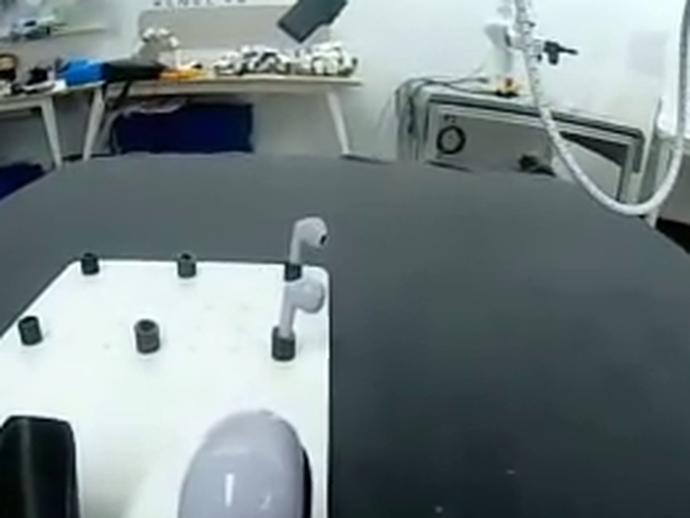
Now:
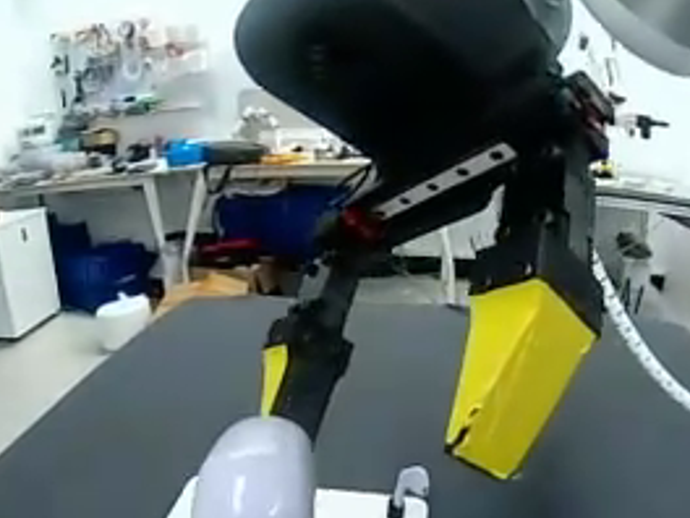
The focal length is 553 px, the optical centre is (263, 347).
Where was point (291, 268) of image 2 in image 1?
hidden
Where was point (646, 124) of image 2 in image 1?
[554, 50]
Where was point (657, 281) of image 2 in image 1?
hidden
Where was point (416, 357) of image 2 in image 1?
[312, 186]
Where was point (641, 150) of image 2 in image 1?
[548, 77]
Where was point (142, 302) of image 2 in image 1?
hidden
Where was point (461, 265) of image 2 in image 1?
hidden
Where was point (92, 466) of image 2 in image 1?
out of view
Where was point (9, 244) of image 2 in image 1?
out of view
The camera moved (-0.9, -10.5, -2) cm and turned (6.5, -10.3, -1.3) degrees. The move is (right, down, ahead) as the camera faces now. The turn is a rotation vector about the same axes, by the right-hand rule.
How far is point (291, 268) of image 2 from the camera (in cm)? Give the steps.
Same point in image 1: hidden, so can't triangulate
Depth ≈ 280.1 cm
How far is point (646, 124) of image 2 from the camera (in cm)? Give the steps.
Same point in image 1: (554, 50)
Lens distortion: too large to triangulate
Depth ≈ 186.9 cm
